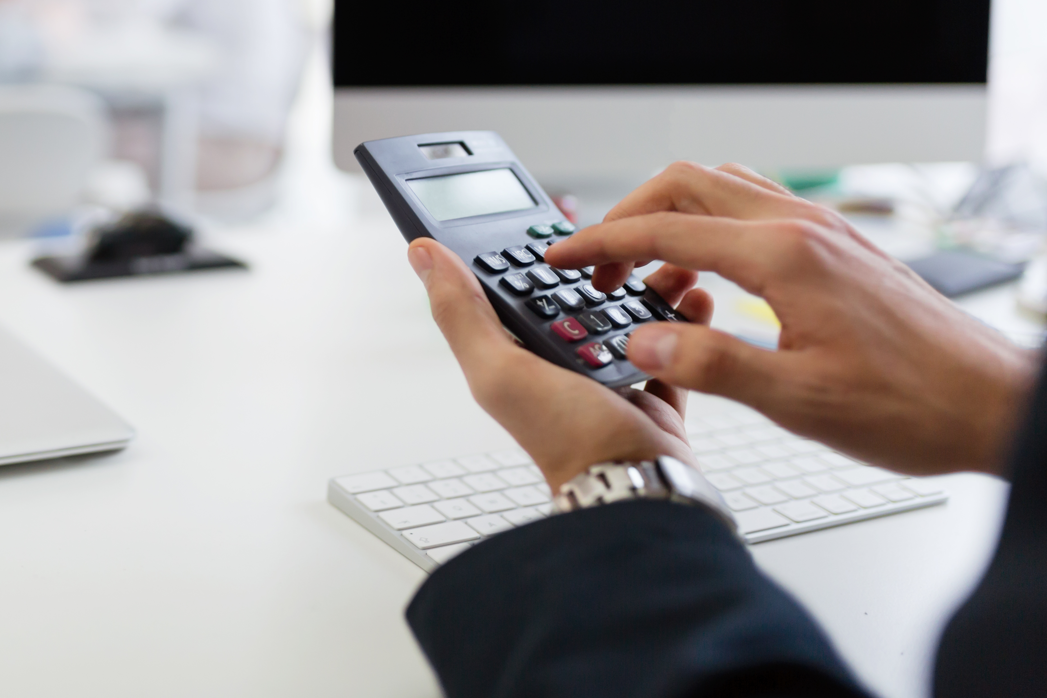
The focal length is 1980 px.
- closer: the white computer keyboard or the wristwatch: The wristwatch
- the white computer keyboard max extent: 259 millimetres
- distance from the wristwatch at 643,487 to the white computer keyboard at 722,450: 188 millimetres
